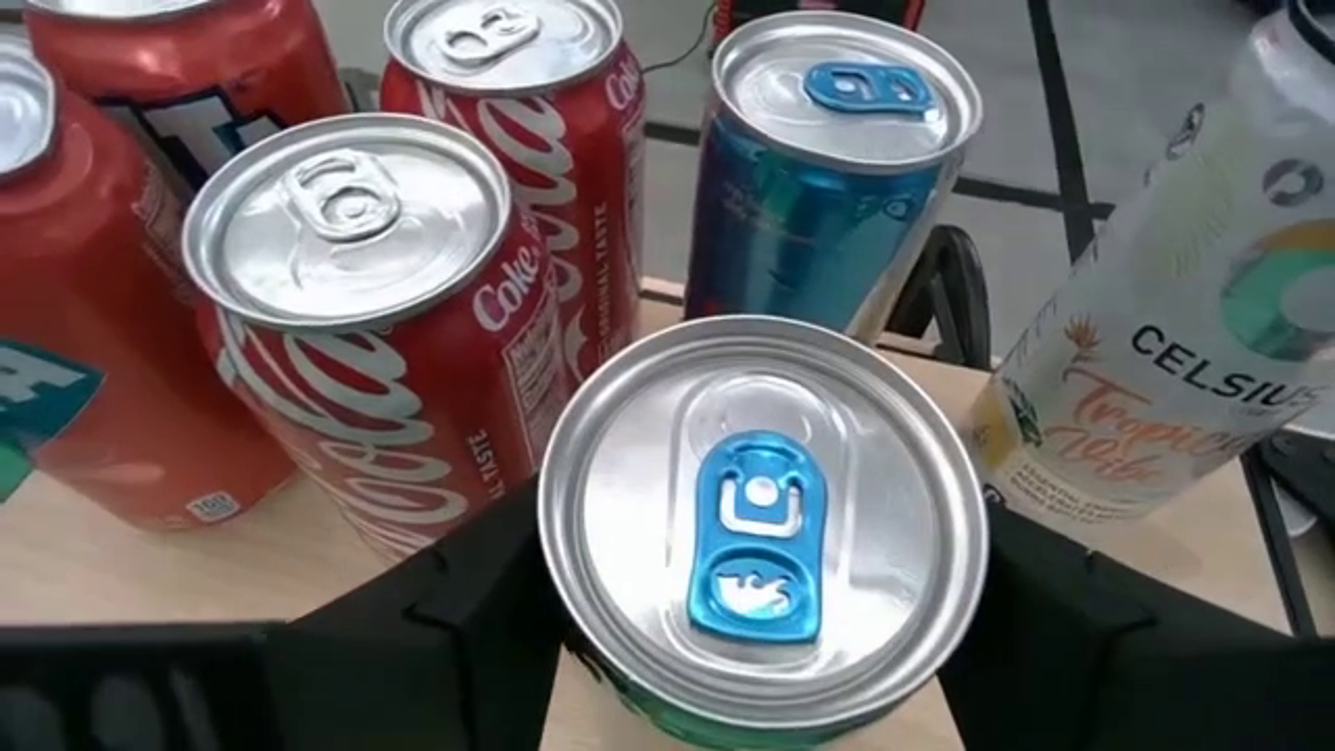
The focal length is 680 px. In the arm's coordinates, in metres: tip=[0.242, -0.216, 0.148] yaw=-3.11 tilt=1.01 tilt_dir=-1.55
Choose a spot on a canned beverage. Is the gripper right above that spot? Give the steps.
Canned beverage: pixel (762, 520)
Going straight down, the gripper lands at: (742, 492)
Error right in the picture ≈ -0.001 m
Error up in the picture ≈ -0.017 m
Picture right, in the arm's axes = (cos(yaw), sin(yaw)) = (cos(-3.11), sin(-3.11)) = (-1.000, -0.032)
Picture up, in the arm's axes = (-sin(yaw), cos(yaw)) = (0.032, -1.000)
Move = error right * picture right + error up * picture up = -0.001 * (-1.000, -0.032) + (-0.017) * (0.032, -1.000) = (0.000, 0.017) m
Goal = tip + move = (0.242, -0.216) + (0.000, 0.017) = (0.242, -0.199) m
Distance to move = sqrt(0.000^2 + 0.017^2) = 0.017 m
Lined up (within 0.02 m)? 0.017 < 0.02, so yes
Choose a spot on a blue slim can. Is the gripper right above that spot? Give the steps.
Blue slim can: pixel (837, 170)
Going straight down, the gripper lands at: (742, 492)
Error right in the picture ≈ 0.018 m
Error up in the picture ≈ 0.048 m
Picture right, in the arm's axes = (cos(yaw), sin(yaw)) = (cos(-3.11), sin(-3.11)) = (-1.000, -0.032)
Picture up, in the arm's axes = (-sin(yaw), cos(yaw)) = (0.032, -1.000)
Move = error right * picture right + error up * picture up = 0.018 * (-1.000, -0.032) + 0.048 * (0.032, -1.000) = (-0.016, -0.049) m
Goal = tip + move = (0.242, -0.216) + (-0.016, -0.049) = (0.226, -0.265) m
Distance to move = sqrt((-0.016)^2 + (-0.049)^2) = 0.052 m
Lined up (within 0.02 m)? 0.052 >= 0.02, so no
